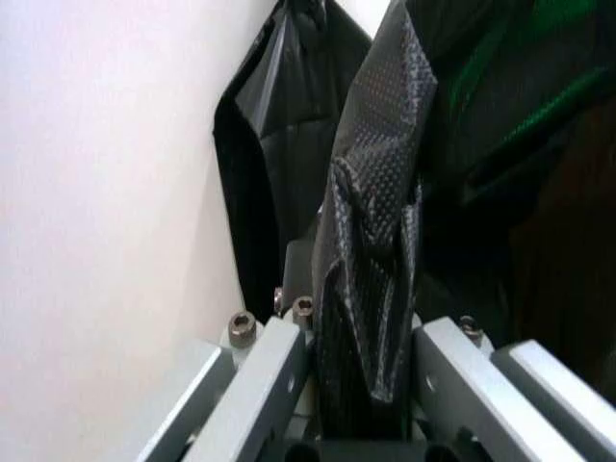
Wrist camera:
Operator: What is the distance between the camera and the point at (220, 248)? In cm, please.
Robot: 34.9 cm
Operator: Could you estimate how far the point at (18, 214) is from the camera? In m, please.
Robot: 0.236 m
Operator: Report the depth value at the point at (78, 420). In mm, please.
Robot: 268 mm
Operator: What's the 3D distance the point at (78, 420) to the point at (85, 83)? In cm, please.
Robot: 21.6 cm
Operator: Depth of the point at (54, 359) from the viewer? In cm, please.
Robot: 25.5 cm
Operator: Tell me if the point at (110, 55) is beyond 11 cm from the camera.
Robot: yes
